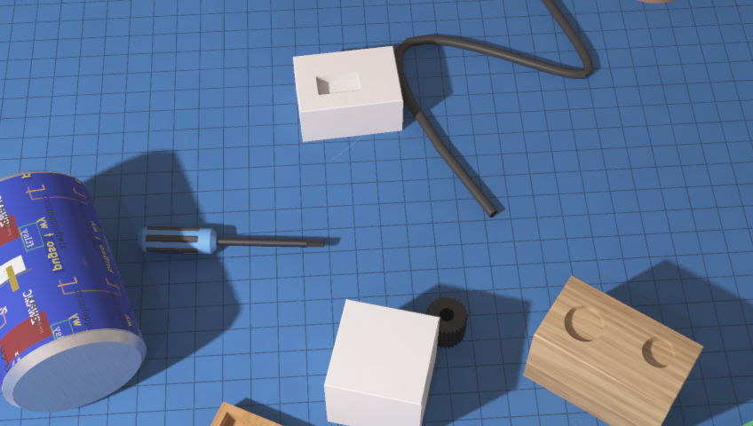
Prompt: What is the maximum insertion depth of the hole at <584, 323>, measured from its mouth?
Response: ~0.004 m

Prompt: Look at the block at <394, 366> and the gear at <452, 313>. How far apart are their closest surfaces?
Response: ~0.006 m

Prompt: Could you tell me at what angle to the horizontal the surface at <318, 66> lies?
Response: ~0°

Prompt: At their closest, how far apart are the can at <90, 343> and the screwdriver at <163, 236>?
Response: ~0.022 m

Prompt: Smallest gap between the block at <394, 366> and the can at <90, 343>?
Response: ~0.097 m

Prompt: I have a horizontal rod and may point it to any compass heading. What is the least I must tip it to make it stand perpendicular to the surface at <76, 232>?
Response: ~49°

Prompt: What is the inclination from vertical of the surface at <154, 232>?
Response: ~84°

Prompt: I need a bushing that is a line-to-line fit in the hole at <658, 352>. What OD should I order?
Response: ~0.017 m

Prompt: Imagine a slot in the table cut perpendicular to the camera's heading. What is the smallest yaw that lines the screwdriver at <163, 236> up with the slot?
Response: ~2°

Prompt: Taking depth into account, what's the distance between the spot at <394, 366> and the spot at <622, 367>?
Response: ~0.113 m

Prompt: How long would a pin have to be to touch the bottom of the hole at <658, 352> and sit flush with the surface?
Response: ~0.004 m

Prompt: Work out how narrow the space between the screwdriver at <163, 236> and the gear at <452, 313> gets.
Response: ~0.072 m

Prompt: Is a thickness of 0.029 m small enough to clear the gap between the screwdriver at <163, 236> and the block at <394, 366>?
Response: yes

